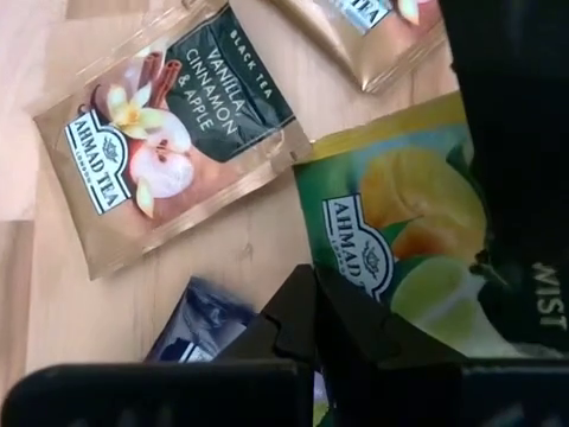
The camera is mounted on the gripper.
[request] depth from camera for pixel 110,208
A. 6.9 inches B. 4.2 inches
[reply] B.
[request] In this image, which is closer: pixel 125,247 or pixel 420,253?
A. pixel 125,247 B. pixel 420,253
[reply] B.
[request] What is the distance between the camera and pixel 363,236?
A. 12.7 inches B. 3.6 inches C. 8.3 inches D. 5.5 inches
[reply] B.
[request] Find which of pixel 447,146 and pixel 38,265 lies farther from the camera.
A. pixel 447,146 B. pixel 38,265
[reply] B.
